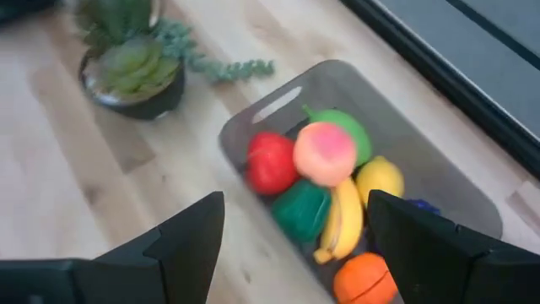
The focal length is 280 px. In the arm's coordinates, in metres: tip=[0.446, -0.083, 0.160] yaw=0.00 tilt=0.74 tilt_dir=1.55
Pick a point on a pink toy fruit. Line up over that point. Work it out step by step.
Pink toy fruit: at (325, 147)
Spot straight below the gripper: (278, 237)
Gap right in the image ~ 0.035 m
Gap up in the image ~ 0.062 m
Image right, in the arm's axes = (cos(yaw), sin(yaw)) = (cos(0.00), sin(0.00)) = (1.000, 0.000)
Image up, in the arm's axes = (-sin(yaw), cos(yaw)) = (0.000, 1.000)
Move = gap right * image right + gap up * image up = 0.035 * (1.000, 0.000) + 0.062 * (0.000, 1.000) = (0.035, 0.062) m
Target = tip + move = (0.446, -0.083) + (0.035, 0.062) = (0.481, -0.021) m
Distance to move = sqrt(0.035**2 + 0.062**2) = 0.071 m
Lined up before moving (within 0.02 m)? 0.071 >= 0.02, so no
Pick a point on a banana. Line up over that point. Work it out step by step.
Banana: at (340, 237)
Spot straight below the gripper: (278, 237)
Gap right in the image ~ 0.052 m
Gap up in the image ~ -0.003 m
Image right, in the arm's axes = (cos(yaw), sin(yaw)) = (cos(0.00), sin(0.00)) = (1.000, 0.000)
Image up, in the arm's axes = (-sin(yaw), cos(yaw)) = (0.000, 1.000)
Move = gap right * image right + gap up * image up = 0.052 * (1.000, 0.000) + (-0.003) * (0.000, 1.000) = (0.052, -0.003) m
Target = tip + move = (0.446, -0.083) + (0.052, -0.003) = (0.498, -0.086) m
Distance to move = sqrt(0.052**2 + (-0.003)**2) = 0.052 m
Lined up before moving (within 0.02 m)? 0.052 >= 0.02, so no
